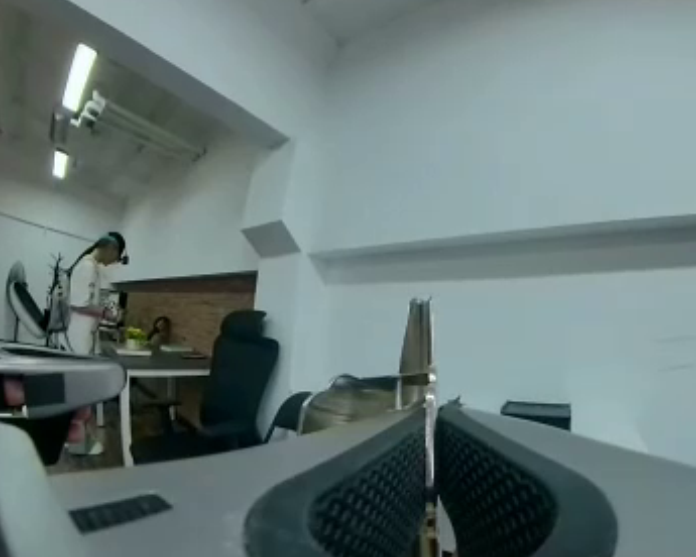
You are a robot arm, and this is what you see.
**Question:** Distance, the spot at pixel 186,307 to the spot at pixel 226,206, in m? Reply in plain English.
**Answer:** About 1.28 m apart.

**Question:** How much farther than the spot at pixel 390,164 is the spot at pixel 226,206 from the camera, in m? Reply in plain English.
**Answer:** 1.24 m, approximately.

**Question:** Could you figure out which of the spot at pixel 503,283 and the spot at pixel 214,281 is farther away? Reply in plain English.
**Answer:** It would be the spot at pixel 214,281.

**Question:** How far does the spot at pixel 186,307 lie from the point of view of this shot, in m? Reply in plain English.
**Answer:** It's roughly 3.29 m from the lens.

